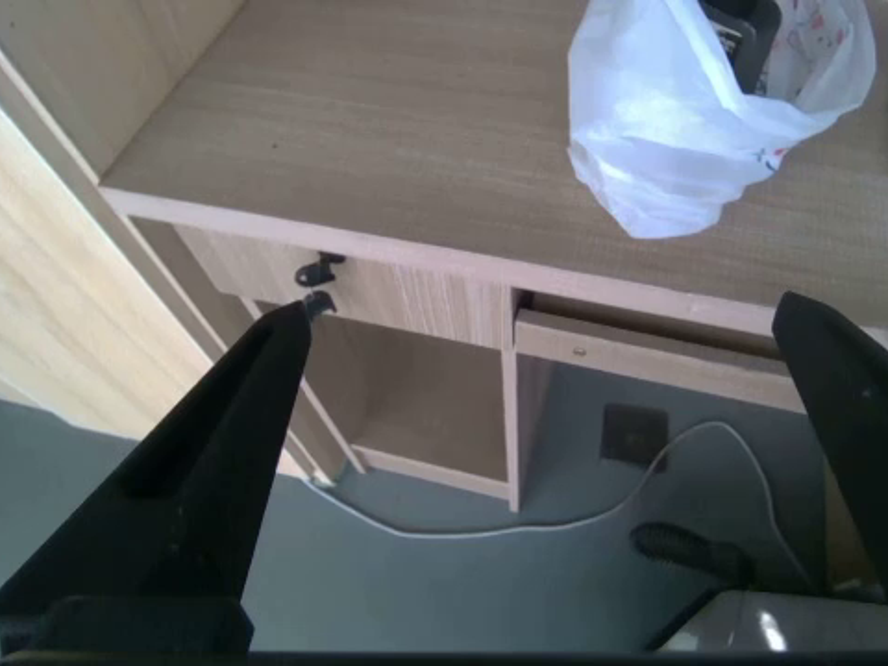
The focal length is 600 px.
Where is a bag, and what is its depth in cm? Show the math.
Position in the image: (687, 111)
Opposite edges: (568, 119), (837, 119)
Apparent span = 837 − 568 = 269 px
Physical span ≈ 15.4 cm
Depth = focal length × physical span / apparent span = 600 × 15.4 / 269 = 34.3 cm
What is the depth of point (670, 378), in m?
0.520
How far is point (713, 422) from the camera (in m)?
1.074
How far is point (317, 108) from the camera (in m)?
0.485
